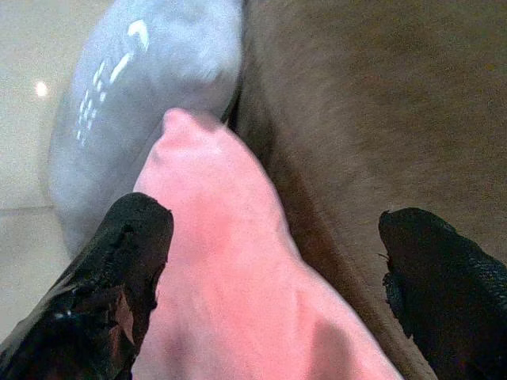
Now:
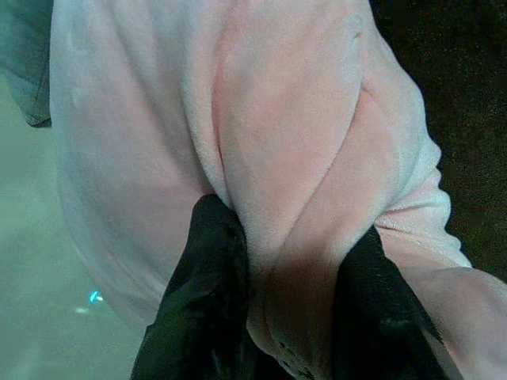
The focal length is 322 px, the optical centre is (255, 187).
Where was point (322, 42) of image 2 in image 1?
[225, 273]
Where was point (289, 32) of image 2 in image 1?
[211, 271]
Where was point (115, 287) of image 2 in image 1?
out of view
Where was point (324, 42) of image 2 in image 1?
[226, 273]
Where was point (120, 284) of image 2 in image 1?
out of view
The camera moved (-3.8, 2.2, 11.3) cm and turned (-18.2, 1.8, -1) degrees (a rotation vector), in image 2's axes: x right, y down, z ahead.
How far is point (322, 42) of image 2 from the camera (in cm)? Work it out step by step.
Same point in image 1: (225, 273)
Lens distortion: small
With the camera's turn undone = (225, 273) rotated by (18.2, -1.8, 1) degrees = (215, 168)
Disparity in y = 168 - 42 = 126 px
Pixels from centre = 168 - 187 = -19 px
Depth = (focal length * move down - pixels from centre * move ahead) / disparity = (322 * 2.2 - (-19) * 11.3) / 126 = (708.4 - (-214.7)) / 126 = 923.1 / 126 = 7.3 cm
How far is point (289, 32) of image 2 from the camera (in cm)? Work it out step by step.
Same point in image 1: (211, 271)
Lens distortion: small
With the camera's turn undone = (211, 271) rotated by (18.2, -1.8, 1) degrees = (202, 166)
Disparity in y = 166 - 32 = 134 px
Pixels from centre = 166 - 187 = -21 px
Depth = (focal length * move down - pixels from centre * move ahead) / disparity = (322 * 2.2 - (-21) * 11.3) / 134 = (708.4 - (-237.3)) / 134 = 945.7 / 134 = 7.1 cm
